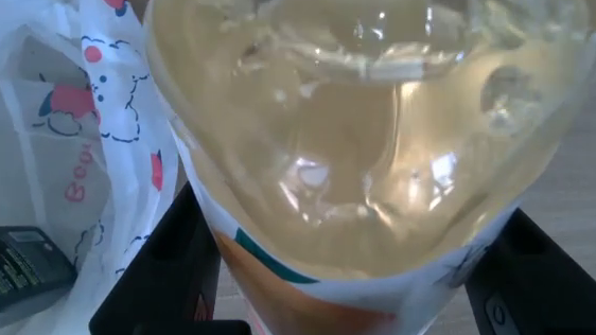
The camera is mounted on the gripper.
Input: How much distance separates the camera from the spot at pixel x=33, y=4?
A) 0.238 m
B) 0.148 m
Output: A)
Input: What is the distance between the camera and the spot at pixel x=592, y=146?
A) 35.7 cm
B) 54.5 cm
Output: A)
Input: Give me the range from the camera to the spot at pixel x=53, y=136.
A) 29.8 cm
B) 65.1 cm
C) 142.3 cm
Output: A)
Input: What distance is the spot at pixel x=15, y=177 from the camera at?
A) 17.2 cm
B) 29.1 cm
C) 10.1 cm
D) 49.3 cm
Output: B)
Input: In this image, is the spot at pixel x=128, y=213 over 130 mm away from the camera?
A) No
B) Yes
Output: B)
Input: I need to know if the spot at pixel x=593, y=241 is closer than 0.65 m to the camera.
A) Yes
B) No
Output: A)
